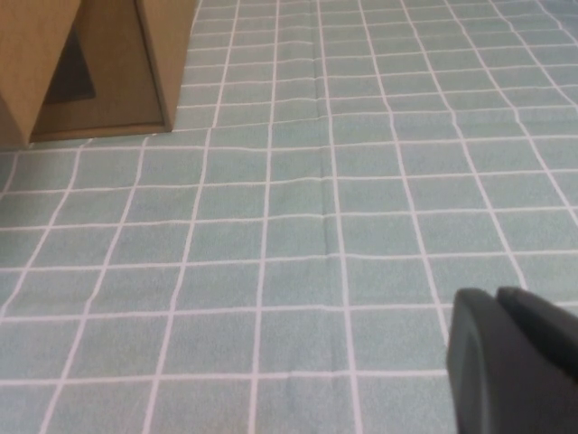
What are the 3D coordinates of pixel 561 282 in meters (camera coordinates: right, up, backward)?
(0.156, -0.033, -0.306)

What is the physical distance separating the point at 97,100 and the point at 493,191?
30.5cm

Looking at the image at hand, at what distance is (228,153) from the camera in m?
0.423

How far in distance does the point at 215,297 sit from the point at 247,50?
34.1 cm

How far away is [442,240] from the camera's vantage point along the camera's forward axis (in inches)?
13.24

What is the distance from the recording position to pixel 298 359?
27.6 centimetres

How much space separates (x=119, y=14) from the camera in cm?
39.1

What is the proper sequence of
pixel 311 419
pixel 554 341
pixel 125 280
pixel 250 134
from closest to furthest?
pixel 554 341
pixel 311 419
pixel 125 280
pixel 250 134

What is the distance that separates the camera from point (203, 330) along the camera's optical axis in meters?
0.294

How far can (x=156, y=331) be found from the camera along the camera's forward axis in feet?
0.969

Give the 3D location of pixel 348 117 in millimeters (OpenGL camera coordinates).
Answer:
(55, 88, -454)

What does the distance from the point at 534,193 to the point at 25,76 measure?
1.014 ft

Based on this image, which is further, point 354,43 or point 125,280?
point 354,43

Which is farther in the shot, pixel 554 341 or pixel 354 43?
pixel 354 43

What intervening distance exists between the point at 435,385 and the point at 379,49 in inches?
15.17

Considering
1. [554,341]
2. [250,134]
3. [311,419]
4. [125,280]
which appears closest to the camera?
[554,341]

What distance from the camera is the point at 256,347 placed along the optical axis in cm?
28.3

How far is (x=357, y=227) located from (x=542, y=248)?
11.0 cm

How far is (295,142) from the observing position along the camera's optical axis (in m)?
0.430

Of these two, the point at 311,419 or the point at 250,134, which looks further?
the point at 250,134

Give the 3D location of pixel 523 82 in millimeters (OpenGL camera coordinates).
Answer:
(210, 122, -480)

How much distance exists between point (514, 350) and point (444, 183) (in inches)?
12.01

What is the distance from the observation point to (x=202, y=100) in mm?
492
